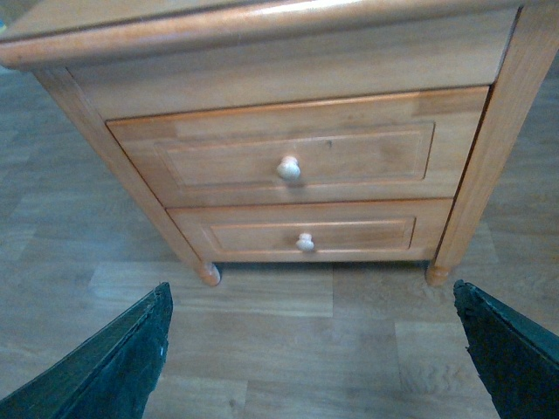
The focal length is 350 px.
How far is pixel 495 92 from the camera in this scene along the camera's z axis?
0.964ft

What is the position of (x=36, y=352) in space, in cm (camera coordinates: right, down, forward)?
(-47.0, 26.7, 66.3)

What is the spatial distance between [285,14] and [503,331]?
24.7cm

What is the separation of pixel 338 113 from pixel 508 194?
56.4cm

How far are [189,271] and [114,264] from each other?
7.27 inches

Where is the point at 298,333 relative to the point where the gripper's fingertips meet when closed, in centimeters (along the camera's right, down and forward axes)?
(2.3, 18.5, 49.8)

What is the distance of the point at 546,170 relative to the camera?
0.73 m

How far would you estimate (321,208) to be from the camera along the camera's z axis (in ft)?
1.45

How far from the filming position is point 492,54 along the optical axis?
26.9 centimetres

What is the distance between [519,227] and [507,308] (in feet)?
2.28

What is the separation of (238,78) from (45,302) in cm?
70.3

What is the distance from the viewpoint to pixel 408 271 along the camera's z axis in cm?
63.4

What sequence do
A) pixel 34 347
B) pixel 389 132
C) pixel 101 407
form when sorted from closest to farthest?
pixel 101 407 → pixel 389 132 → pixel 34 347

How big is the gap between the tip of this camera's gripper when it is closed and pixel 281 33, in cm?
22.6

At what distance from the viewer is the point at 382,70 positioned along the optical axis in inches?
11.24

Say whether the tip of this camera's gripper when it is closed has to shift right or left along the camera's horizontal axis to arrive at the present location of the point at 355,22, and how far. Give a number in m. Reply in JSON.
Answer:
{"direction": "right", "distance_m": 0.047}

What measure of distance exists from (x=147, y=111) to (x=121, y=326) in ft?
1.01

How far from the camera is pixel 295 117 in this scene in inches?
13.07

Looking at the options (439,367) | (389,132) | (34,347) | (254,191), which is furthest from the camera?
(34,347)

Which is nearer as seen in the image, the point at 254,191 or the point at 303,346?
the point at 254,191

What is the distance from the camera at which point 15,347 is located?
678 millimetres

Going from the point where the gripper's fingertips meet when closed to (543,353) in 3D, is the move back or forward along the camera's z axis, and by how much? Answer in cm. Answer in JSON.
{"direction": "back", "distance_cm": 3.1}

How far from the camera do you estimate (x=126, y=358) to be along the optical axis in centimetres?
7.7

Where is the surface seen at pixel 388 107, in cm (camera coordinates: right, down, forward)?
(9.8, -9.6, 31.5)

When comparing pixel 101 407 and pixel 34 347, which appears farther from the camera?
pixel 34 347

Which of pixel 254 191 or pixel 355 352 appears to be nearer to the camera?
pixel 254 191

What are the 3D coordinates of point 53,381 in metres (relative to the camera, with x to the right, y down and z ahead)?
(-0.042, 0.031, 0.064)
